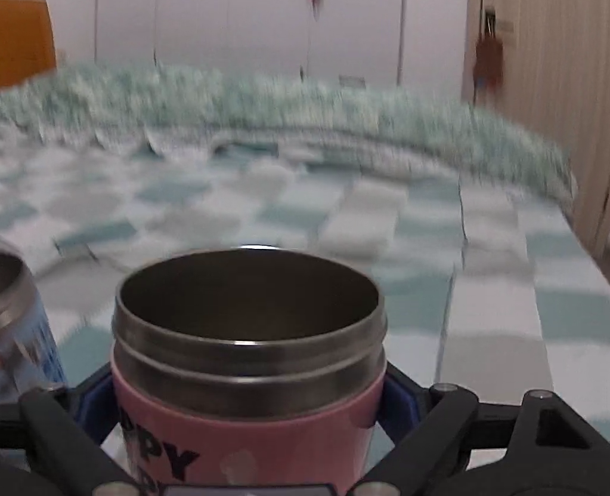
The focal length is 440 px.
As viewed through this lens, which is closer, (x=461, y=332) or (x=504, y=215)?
(x=461, y=332)

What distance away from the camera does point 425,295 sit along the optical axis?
0.458 meters

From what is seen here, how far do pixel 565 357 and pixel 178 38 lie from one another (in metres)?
2.392

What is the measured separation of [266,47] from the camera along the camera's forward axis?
209.0cm

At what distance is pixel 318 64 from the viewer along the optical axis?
6.788 ft

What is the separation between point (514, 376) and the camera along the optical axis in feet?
1.085

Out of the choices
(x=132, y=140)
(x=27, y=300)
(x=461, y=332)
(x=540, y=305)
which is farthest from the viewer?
(x=132, y=140)

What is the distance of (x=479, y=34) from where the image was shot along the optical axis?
181.8 centimetres

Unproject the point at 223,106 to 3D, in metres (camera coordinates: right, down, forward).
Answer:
(-0.195, -0.350, 1.043)

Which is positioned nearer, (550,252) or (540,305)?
(540,305)

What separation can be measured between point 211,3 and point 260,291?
235.5 cm

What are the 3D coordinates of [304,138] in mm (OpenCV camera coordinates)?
(1, -236, 938)

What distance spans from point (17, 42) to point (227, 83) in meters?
1.363

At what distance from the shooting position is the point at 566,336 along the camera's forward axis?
374 mm

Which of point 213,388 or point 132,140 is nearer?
point 213,388

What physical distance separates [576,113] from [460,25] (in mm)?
715

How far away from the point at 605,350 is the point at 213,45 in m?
2.274

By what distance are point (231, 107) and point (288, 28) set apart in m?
1.261

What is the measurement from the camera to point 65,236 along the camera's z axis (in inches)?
19.21

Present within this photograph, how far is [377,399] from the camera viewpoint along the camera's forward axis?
0.381ft

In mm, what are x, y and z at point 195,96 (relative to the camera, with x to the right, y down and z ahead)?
(-283, -407, 1111)

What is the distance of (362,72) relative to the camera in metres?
2.033

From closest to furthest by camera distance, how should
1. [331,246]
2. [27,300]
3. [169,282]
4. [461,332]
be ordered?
[169,282] < [27,300] < [461,332] < [331,246]
